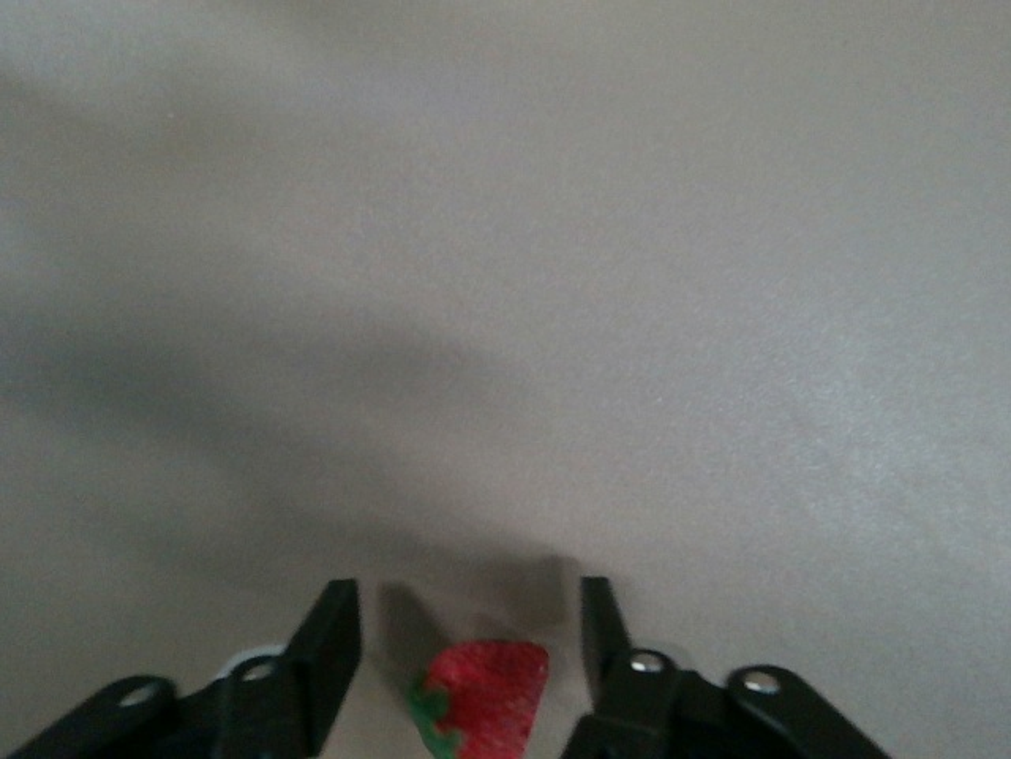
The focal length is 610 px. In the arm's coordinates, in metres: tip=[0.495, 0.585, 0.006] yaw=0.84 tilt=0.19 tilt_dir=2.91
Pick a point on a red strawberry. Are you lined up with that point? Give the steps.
Red strawberry: pixel (476, 699)
Where the gripper would land: (470, 601)
Offset right in the image ≈ 0.002 m
Offset up in the image ≈ -0.019 m
Image right, in the arm's axes = (cos(yaw), sin(yaw)) = (cos(0.84), sin(0.84)) = (0.667, 0.745)
Image up, in the arm's axes = (-sin(yaw), cos(yaw)) = (-0.745, 0.667)
Move = offset right · image right + offset up · image up = 0.002 · (0.667, 0.745) + (-0.019) · (-0.745, 0.667) = (0.015, -0.011) m
New position = tip + move = (0.495, 0.585) + (0.015, -0.011) = (0.510, 0.574) m
Distance to move = √(0.015² + (-0.011)²) = 0.019 m
Lined up (within 0.02 m)? 0.019 < 0.02, so yes
